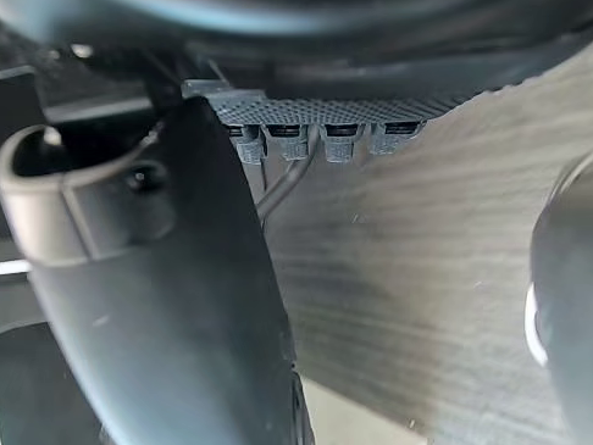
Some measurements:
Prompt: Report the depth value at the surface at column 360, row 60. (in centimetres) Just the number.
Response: 6

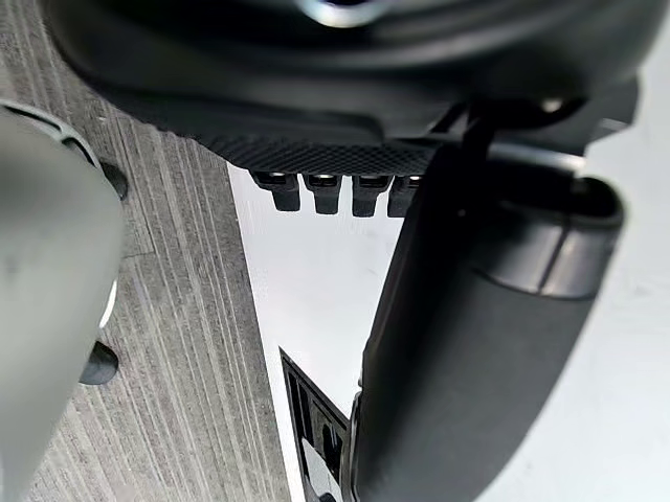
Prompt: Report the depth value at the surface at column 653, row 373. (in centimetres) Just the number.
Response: 13

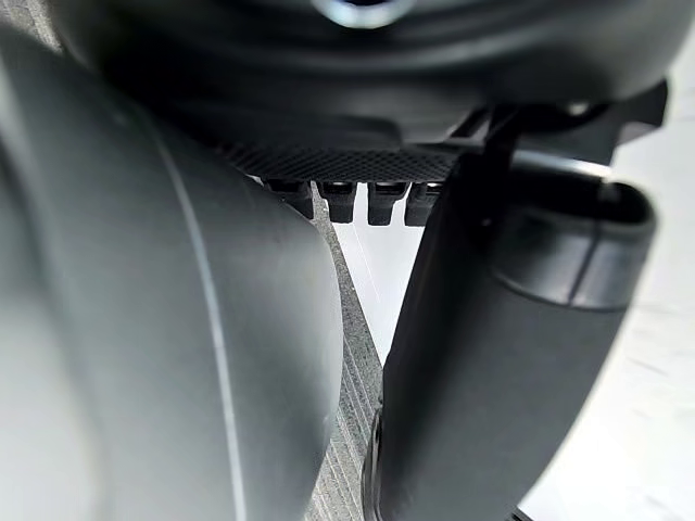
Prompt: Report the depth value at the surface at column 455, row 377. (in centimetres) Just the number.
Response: 5

